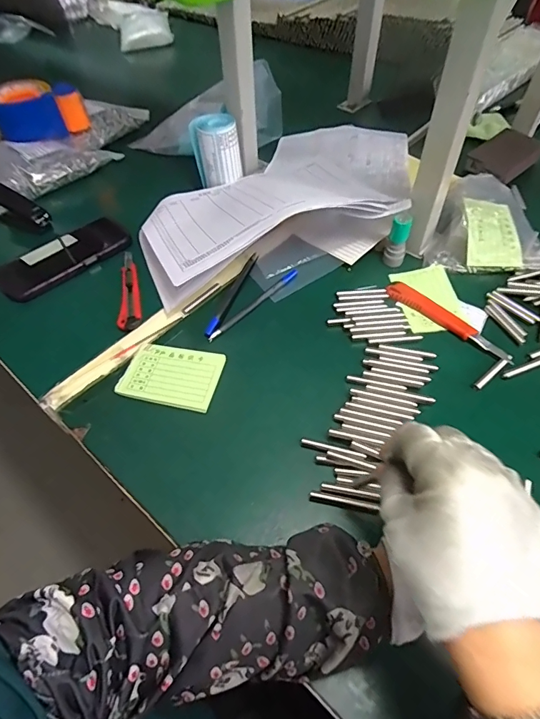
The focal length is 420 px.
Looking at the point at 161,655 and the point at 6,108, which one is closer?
the point at 161,655

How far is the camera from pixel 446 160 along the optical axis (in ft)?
1.453

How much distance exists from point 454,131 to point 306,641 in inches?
18.22

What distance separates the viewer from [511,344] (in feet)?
1.459

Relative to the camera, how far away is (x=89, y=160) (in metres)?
0.704

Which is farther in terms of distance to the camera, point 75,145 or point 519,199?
point 75,145

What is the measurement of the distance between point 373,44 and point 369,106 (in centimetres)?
9.6

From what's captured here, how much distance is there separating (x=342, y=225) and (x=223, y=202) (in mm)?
169

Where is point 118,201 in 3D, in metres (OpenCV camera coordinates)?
(-0.271, -0.282, 0.748)

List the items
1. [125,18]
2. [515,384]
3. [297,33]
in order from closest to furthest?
[515,384] < [297,33] < [125,18]

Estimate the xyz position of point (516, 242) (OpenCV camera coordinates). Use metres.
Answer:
(0.305, -0.145, 0.519)

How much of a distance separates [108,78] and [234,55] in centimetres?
108.6

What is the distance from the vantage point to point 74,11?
137.7cm

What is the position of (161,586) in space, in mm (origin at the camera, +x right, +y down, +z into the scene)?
(-67, 141, 259)

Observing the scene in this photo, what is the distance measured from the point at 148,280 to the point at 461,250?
0.391 metres

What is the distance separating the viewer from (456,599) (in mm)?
187

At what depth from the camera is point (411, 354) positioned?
1.444 ft

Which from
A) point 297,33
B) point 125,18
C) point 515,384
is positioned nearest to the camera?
point 515,384

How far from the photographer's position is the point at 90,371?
44.3 centimetres

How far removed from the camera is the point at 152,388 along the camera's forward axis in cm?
42.9

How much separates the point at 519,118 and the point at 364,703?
0.791m

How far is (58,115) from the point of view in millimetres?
691

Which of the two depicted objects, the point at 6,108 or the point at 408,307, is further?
the point at 6,108
